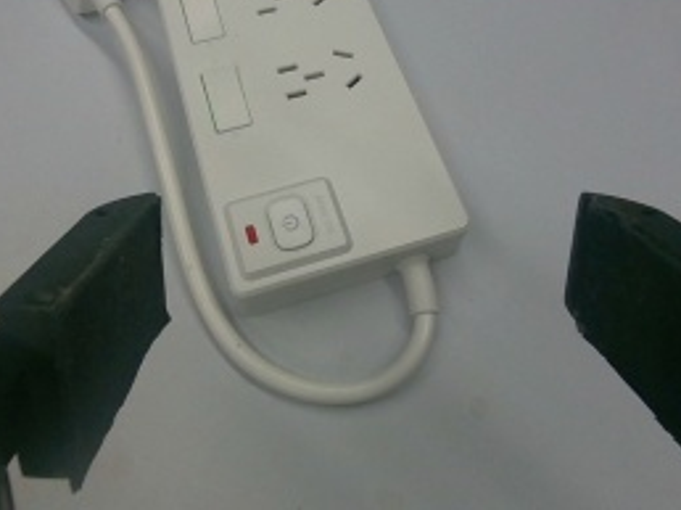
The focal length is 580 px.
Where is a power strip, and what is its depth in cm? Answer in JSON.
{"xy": [331, 202], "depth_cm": 20.0}
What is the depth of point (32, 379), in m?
0.07
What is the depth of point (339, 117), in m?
0.22
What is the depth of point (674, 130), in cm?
24.4
